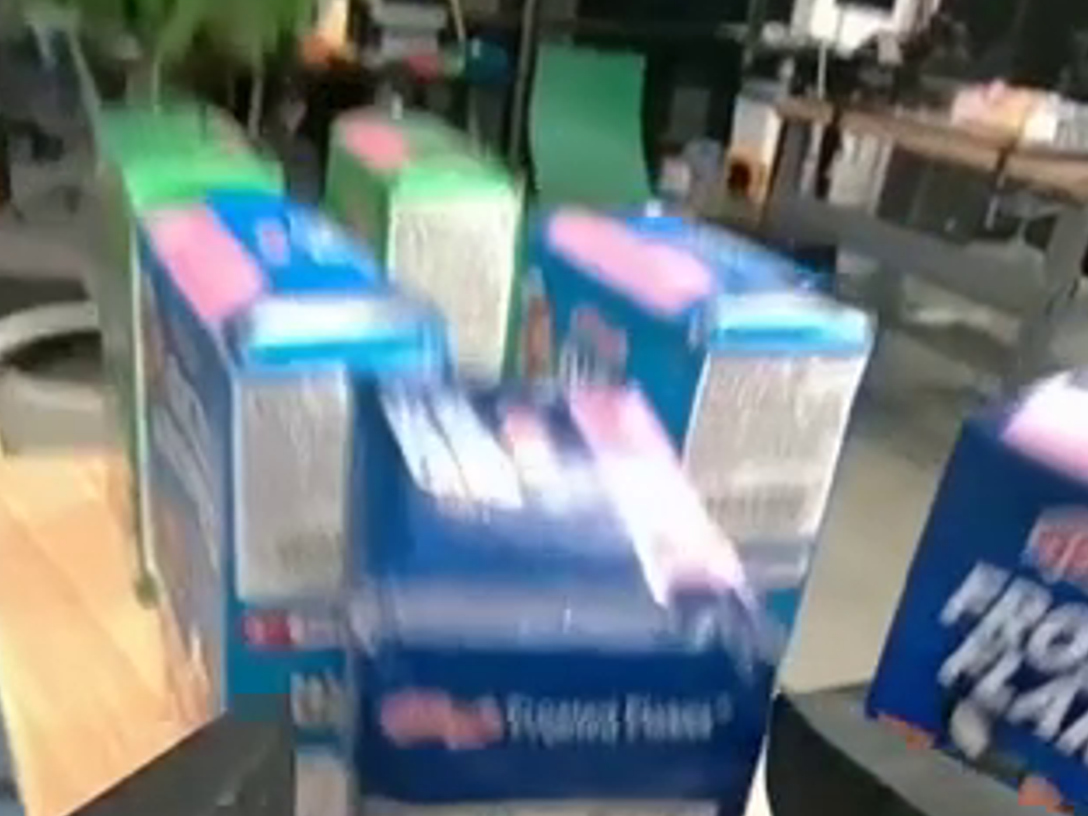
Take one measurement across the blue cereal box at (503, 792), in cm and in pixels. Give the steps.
Physical size ≈ 3.4 cm
Edges: (359, 788), (743, 800)
Apparent size = √((743 - 359)² + (800 - 788)²) = 384 px
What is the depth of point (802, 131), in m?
3.977
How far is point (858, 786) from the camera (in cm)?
8.8
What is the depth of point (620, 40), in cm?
443.4
